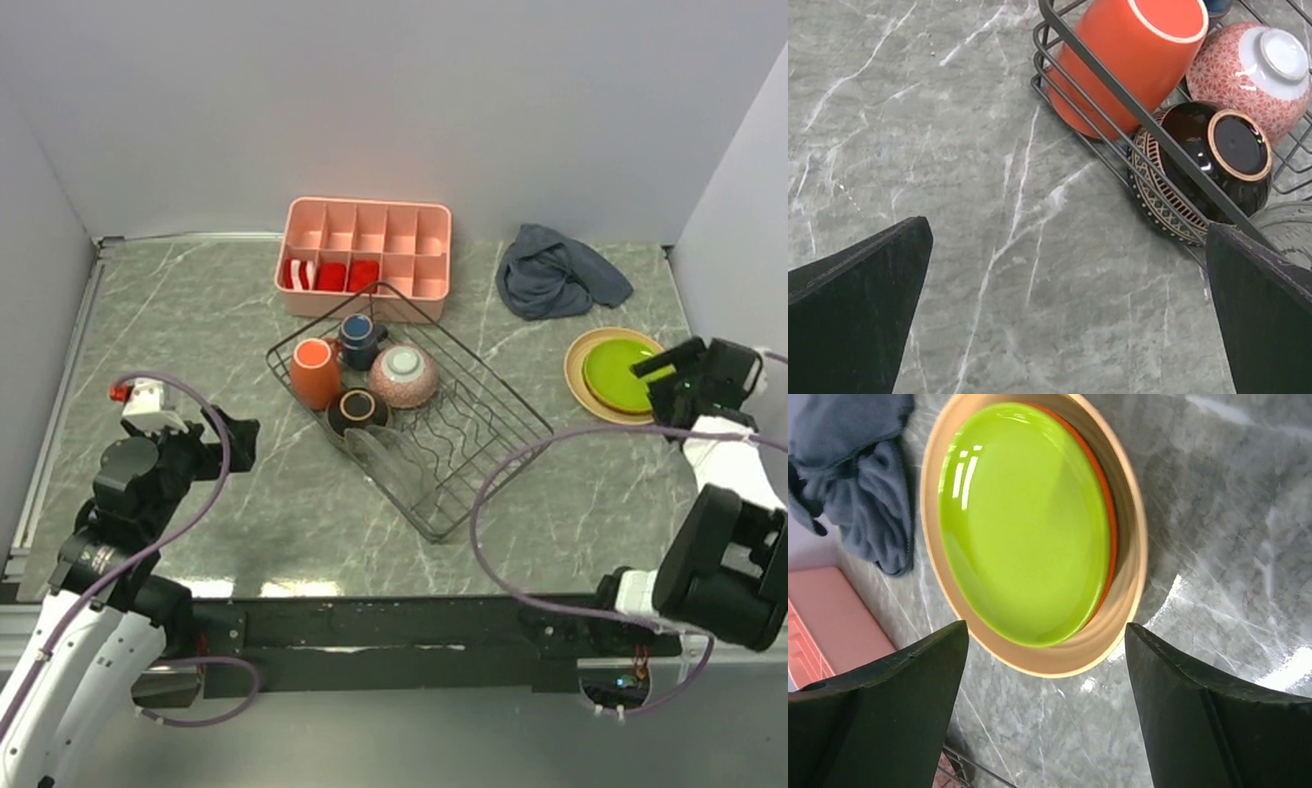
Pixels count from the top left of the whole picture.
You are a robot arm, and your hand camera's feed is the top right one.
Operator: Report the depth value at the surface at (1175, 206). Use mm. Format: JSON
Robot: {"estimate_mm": 324}
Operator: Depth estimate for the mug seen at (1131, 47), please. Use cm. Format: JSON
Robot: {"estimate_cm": 27.6}
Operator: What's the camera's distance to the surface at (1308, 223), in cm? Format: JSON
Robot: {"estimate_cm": 27.8}
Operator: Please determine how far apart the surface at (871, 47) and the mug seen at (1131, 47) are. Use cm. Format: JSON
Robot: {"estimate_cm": 19.1}
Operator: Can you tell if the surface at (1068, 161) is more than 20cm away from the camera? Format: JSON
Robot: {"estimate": true}
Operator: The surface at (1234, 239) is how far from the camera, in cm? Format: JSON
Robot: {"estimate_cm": 12.3}
